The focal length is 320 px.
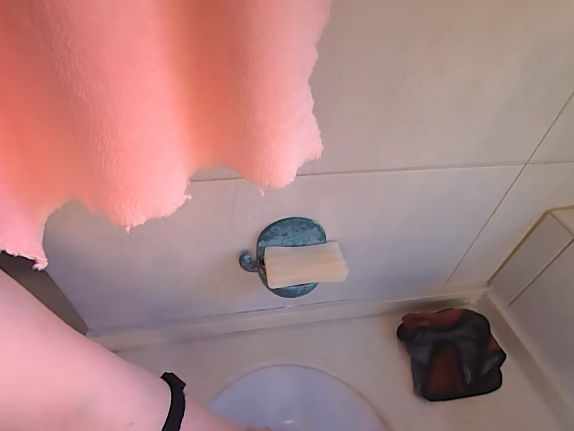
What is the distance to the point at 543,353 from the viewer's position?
49.7 centimetres

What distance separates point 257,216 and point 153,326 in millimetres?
267

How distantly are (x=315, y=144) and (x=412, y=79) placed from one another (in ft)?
0.452

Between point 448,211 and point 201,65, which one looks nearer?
point 201,65

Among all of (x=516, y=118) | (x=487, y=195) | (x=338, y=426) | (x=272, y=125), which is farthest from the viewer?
(x=338, y=426)

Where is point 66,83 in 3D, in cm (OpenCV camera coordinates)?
(-10.6, -6.3, 15.3)

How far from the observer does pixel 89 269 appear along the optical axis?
41.0cm

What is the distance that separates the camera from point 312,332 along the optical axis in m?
0.553

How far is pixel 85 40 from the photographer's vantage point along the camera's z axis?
142 mm

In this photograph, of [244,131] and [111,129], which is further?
[244,131]

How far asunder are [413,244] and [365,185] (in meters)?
0.163

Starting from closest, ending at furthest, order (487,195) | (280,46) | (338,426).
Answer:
1. (280,46)
2. (487,195)
3. (338,426)

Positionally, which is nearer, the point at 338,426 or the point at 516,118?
the point at 516,118

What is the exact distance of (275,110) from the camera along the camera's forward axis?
181 mm

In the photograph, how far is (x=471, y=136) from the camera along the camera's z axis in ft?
1.172

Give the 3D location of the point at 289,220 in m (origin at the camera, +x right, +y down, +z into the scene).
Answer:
(0.003, 0.006, 0.395)

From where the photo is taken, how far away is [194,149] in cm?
21.4

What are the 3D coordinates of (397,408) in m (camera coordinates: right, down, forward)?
(0.169, 0.295, 0.490)

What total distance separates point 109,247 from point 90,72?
11.37 inches

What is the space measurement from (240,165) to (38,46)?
11.5 cm

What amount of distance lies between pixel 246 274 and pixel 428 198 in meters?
0.270

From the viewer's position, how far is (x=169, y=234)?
0.384 m

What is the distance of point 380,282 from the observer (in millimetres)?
547
